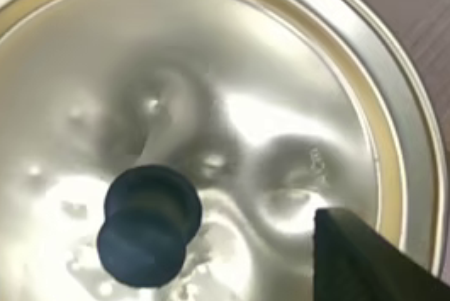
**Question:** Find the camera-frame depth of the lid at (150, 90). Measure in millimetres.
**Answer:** Looks like 193 millimetres.

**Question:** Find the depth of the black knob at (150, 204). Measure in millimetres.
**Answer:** Looks like 171 millimetres.

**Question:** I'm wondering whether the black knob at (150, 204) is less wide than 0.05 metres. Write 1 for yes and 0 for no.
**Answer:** 1

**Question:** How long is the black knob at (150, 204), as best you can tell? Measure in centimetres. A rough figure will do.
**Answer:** About 3 centimetres, I think.

